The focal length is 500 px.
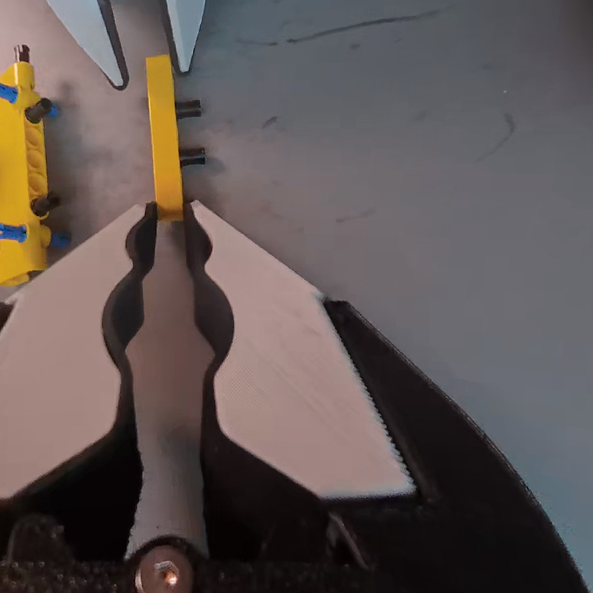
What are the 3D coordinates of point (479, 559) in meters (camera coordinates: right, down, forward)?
(0.019, 0.030, 0.067)

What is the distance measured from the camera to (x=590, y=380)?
139mm

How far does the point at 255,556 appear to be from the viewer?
5.44 inches

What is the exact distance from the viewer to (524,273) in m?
0.143

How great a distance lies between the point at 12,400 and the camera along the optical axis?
6.9cm

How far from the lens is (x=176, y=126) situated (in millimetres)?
144

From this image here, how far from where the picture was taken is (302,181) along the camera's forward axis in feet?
0.492

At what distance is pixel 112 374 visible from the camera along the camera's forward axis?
0.077 metres

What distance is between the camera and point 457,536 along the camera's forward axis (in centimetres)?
6.8

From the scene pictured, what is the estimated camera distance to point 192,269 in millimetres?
130
